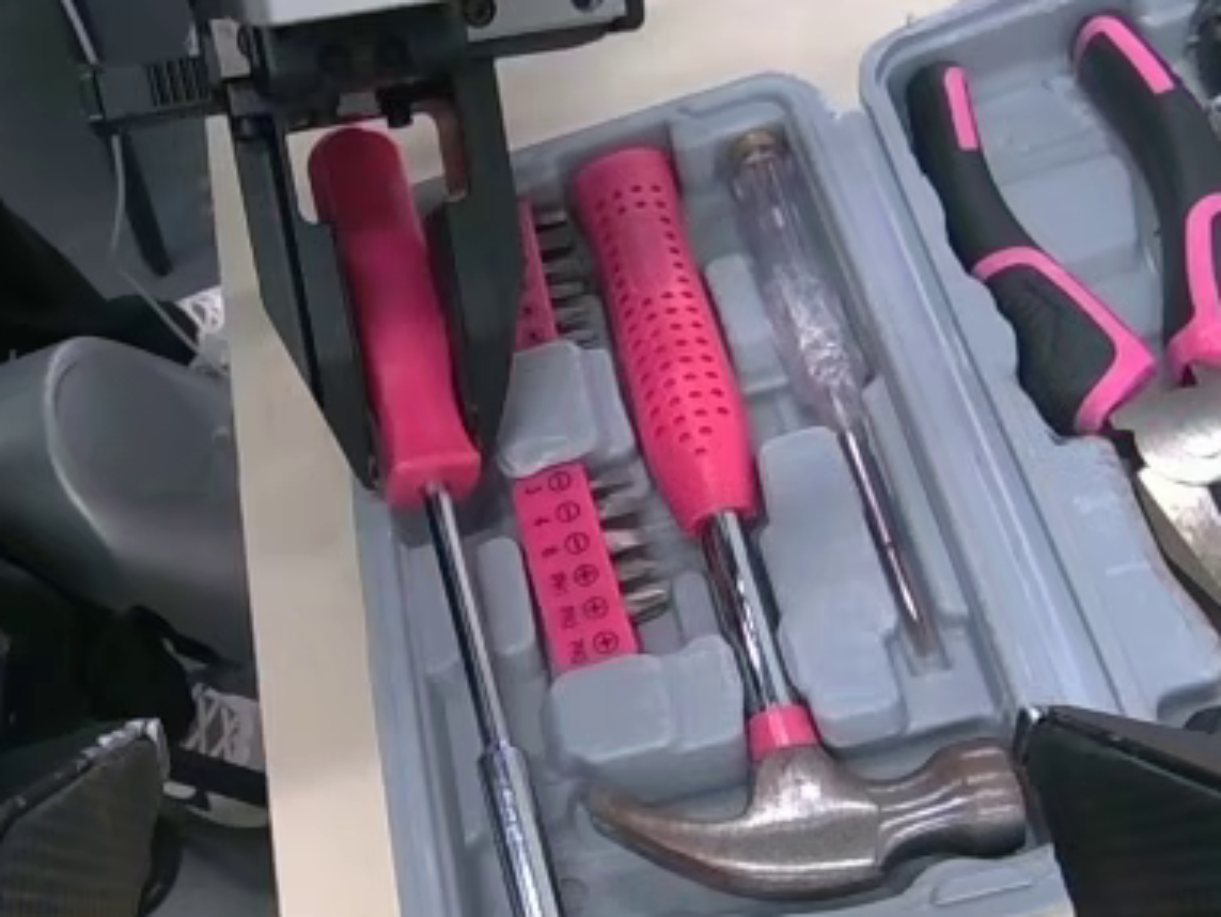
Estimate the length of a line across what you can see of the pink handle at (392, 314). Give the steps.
Actual size: about 1.7 cm
Edges: (357, 323), (438, 304)
Size in the image = sqrt((438 - 357)^2 + (323 - 304)^2) = 83 px
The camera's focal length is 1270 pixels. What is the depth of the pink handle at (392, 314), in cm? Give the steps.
Depth = focal length * actual size / size in the image = 1270 * 1.7 / 83 = 26.0 cm
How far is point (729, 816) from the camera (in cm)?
22.8
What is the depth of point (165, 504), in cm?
43.9
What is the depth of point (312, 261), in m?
0.238
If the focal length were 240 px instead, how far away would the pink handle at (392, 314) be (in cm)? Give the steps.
Depth = focal length * actual size / size in the image = 240 * 1.7 / 83 = 4.9 cm
